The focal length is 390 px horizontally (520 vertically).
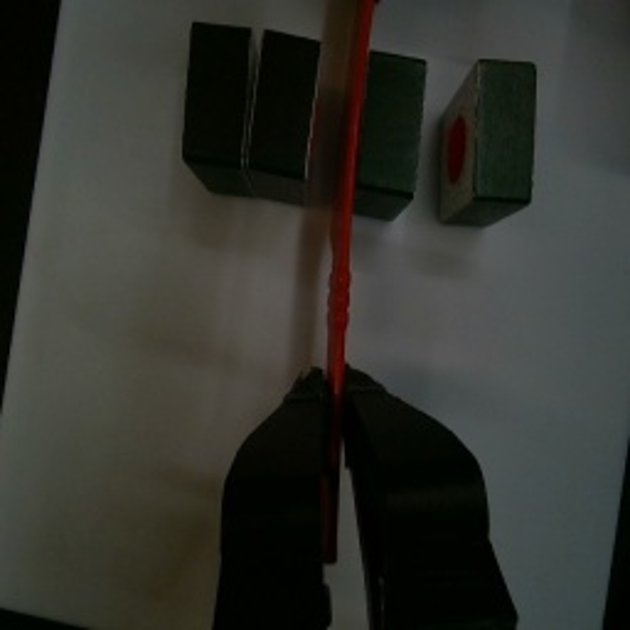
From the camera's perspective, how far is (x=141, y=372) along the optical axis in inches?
6.55

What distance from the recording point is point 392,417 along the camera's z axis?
9.1 centimetres

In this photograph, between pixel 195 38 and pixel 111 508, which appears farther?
pixel 111 508

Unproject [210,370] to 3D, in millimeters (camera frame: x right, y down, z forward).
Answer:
(-47, 18, 167)

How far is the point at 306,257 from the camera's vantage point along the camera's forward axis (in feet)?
0.546

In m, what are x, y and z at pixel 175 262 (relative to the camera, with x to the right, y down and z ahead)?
(-0.061, -0.018, 0.166)

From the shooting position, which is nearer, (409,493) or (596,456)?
(409,493)

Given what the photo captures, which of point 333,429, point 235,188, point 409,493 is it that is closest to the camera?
point 409,493

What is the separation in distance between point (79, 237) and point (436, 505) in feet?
0.544

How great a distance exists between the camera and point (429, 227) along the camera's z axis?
0.167 metres

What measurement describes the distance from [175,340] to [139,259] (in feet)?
0.101

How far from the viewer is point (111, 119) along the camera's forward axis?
166 mm

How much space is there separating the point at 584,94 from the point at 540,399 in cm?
10.2

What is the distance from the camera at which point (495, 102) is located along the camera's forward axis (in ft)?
0.405

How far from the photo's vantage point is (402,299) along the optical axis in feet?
0.547

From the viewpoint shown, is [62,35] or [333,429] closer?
[333,429]

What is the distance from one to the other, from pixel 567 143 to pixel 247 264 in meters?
0.145

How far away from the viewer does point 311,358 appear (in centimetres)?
16.7

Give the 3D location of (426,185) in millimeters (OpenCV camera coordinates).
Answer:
(47, -42, 166)

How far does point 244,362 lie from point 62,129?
11.0 cm

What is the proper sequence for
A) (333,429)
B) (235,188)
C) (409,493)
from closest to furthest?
(409,493) < (333,429) < (235,188)

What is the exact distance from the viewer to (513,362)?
6.58 inches
